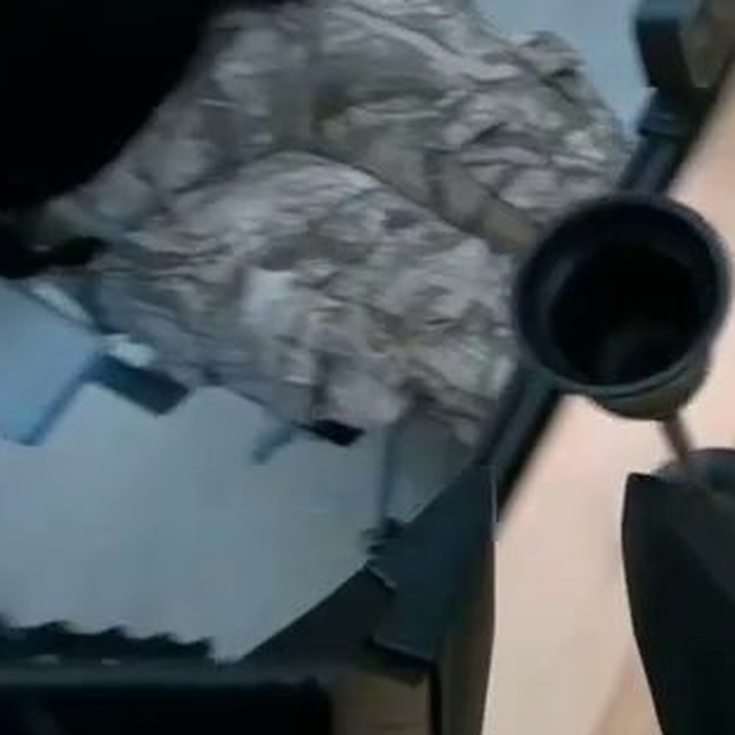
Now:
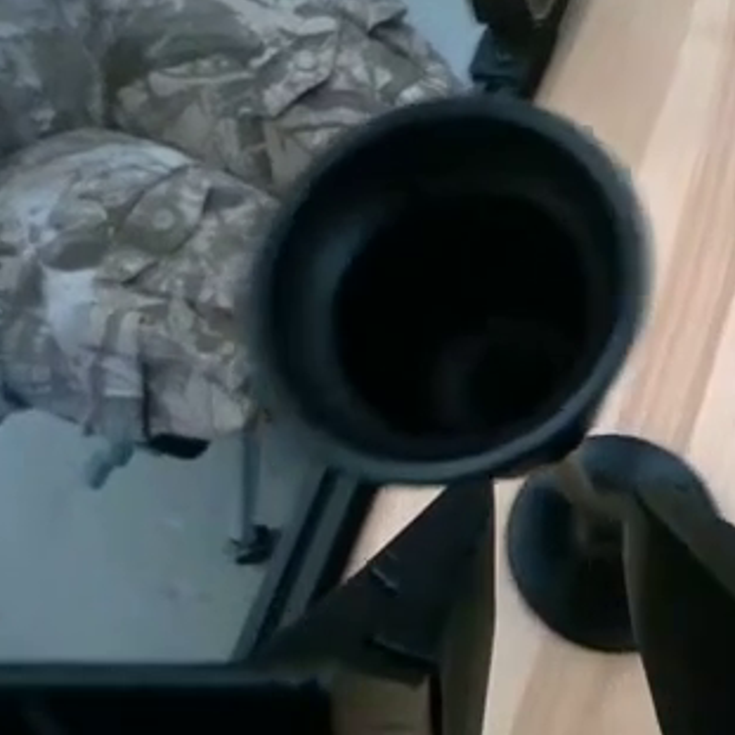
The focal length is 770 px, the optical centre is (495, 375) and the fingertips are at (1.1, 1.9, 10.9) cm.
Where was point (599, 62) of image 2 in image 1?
out of view
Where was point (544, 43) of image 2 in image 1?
[703, 106]
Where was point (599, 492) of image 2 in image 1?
[714, 497]
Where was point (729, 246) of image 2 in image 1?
out of view
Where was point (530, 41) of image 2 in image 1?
[691, 103]
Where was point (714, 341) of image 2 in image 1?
out of view
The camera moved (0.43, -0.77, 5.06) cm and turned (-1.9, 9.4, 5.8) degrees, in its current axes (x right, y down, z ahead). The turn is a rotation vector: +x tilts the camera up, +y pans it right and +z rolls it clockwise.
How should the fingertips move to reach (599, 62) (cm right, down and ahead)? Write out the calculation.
Same point in image 1: out of view, so can't triangulate
Depth by eye ~ 31.0 cm
Right of the camera = (x - centre x) * depth / focal length = (599 - 495) * 31.0 / 770 = 4.2 cm
Down from the camera = (y - centre y) * depth / focal length = (62 - 375) * 31.0 / 770 = -12.6 cm
Offset = (right, down, depth) - fingertips = (4.2, -12.6, 31.0) - (1.1, 1.9, 10.9) = (3.1, -14.5, 20.1) cm
Is that point where the fingertips would close? no
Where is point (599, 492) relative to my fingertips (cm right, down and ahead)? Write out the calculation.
Same point in image 1: (714, 497)
Lens distortion: small
Without the rotation = (714, 497) rotated by (1.9, -9.4, -5.8) degrees = (591, 452)
Parallax in y = 452 - 492 = -40 px
Pixels from centre = 452 - 375 = 77 px
Depth = (focal length * move down - pixels from centre * move ahead) / parallax = (770 * (-0.77) - 77 * 5.06) / (-40) = (-592.9 - 389.62) / (-40) = -982.52 / (-40) = 24.6 cm
Right of the camera = (x - centre x) * depth / focal length = (599 - 495) * 24.6 / 770 = 3.3 cm
Down from the camera = (y - centre y) * depth / focal length = (492 - 375) * 24.6 / 770 = 3.7 cm
Offset = (right, down, depth) - fingertips = (3.3, 3.7, 24.6) - (1.1, 1.9, 10.9) = (2.2, 1.8, 13.7) cm
Is that point where the fingertips would close? no
